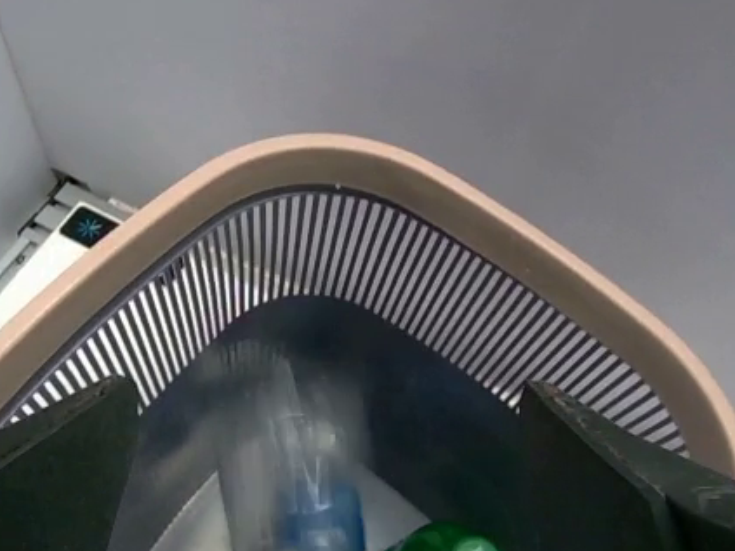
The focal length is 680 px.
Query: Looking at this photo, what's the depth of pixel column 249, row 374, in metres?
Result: 0.377 metres
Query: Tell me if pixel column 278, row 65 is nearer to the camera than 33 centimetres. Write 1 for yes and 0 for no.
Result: 0
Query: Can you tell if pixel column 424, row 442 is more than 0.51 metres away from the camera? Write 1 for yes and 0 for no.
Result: 0
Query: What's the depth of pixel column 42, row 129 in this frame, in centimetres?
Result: 60.3 centimetres
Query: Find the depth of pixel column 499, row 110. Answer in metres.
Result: 0.385 metres
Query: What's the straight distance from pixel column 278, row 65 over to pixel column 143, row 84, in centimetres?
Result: 13.0 centimetres
